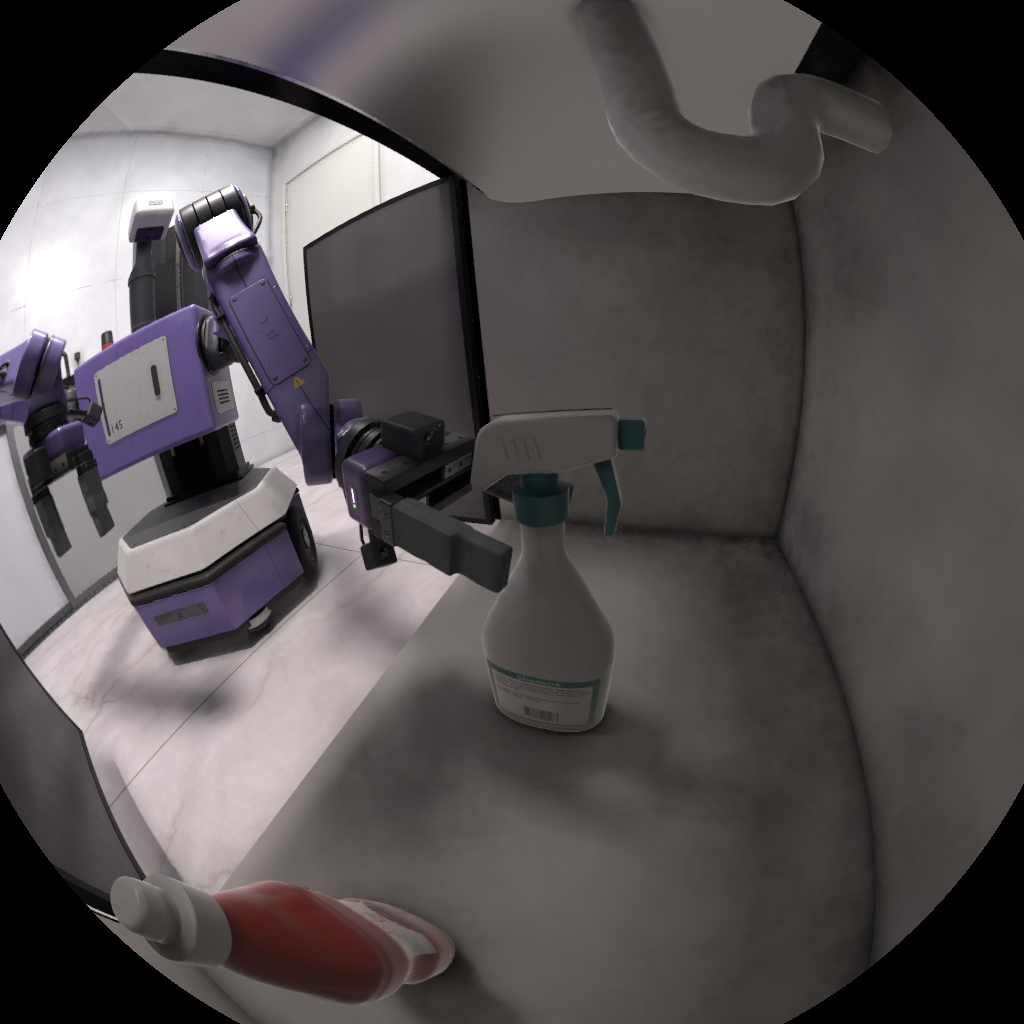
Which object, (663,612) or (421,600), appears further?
(421,600)

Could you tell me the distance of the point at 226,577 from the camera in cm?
45.7

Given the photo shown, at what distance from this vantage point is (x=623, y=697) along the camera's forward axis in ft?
0.97

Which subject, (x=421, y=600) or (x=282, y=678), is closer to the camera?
(x=282, y=678)

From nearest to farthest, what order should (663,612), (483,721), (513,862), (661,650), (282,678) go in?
(513,862)
(483,721)
(661,650)
(663,612)
(282,678)

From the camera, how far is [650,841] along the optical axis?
6.45 inches

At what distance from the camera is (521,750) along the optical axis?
10.18 inches

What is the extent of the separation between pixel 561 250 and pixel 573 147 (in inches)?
8.76

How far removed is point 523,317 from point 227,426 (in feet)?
2.29

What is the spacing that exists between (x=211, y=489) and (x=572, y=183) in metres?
0.91

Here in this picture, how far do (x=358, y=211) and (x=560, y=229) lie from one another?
1794mm

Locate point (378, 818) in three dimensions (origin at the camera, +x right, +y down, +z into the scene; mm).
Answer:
(-110, 253, 195)

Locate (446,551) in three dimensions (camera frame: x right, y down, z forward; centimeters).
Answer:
(-3.5, 2.1, 18.4)

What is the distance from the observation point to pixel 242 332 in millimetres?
217

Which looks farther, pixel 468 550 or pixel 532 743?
pixel 532 743

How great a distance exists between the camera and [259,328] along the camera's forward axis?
0.737 ft

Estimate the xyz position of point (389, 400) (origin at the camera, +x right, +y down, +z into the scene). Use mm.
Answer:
(-240, -218, 632)

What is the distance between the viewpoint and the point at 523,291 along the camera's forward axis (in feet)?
1.52

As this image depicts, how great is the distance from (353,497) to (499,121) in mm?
330

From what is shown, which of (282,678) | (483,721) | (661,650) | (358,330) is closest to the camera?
(483,721)

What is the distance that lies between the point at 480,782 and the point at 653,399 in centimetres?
52.5

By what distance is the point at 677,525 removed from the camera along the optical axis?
1.812 feet

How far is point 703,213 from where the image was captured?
0.32m
